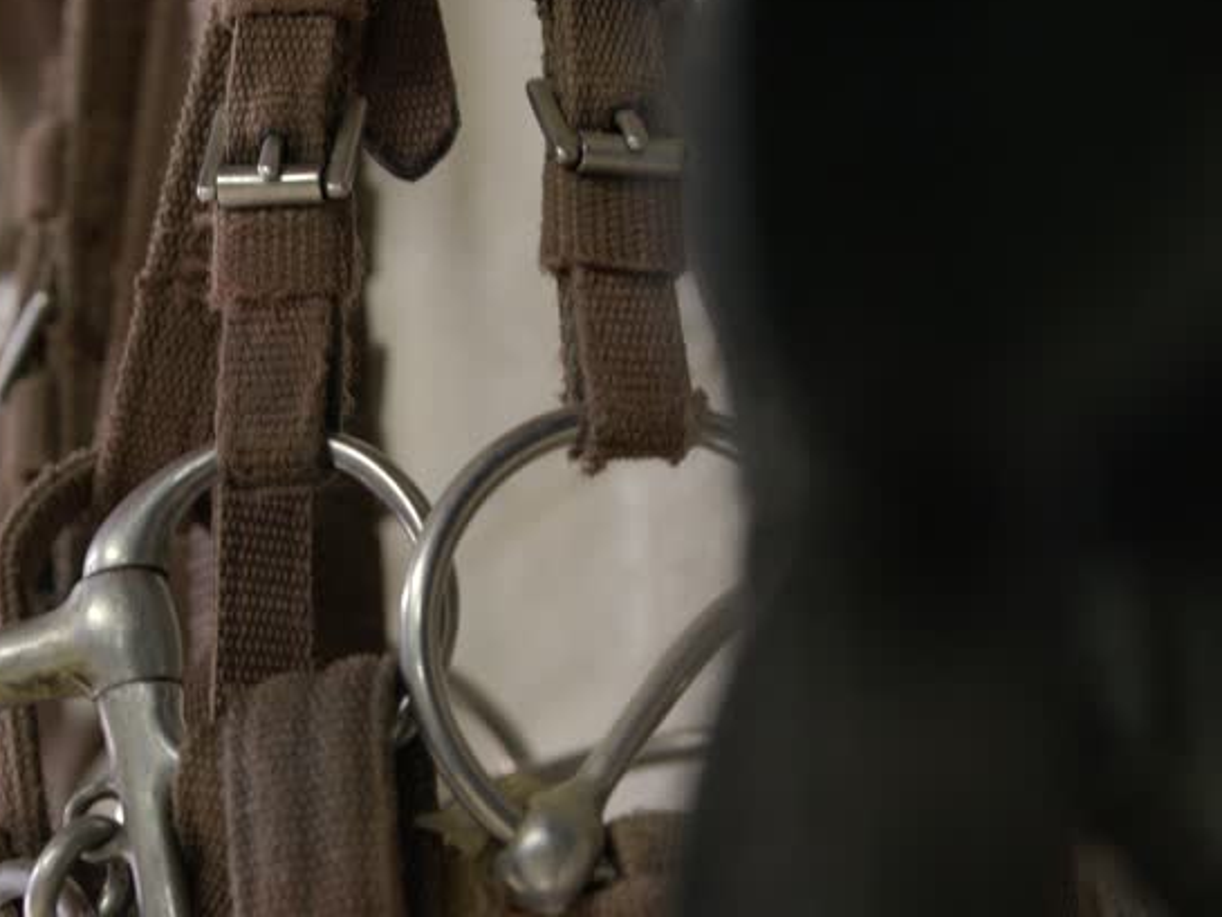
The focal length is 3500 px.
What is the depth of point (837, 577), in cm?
44.8
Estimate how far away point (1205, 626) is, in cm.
43.8
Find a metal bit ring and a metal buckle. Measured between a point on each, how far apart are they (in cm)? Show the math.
Metal bit ring: pixel (429, 606), depth ≈ 57.1 cm
Metal buckle: pixel (276, 173), depth ≈ 59.7 cm
Offset in the image plane ≈ 7.7 cm
Depth offset = 59.7 - 57.1 = 2.6 cm
Straight-line distance = √(offset in the image plane² + depth offset²) = √(7.7² + 2.6²) = 8.1 cm
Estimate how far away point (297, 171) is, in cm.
59.9
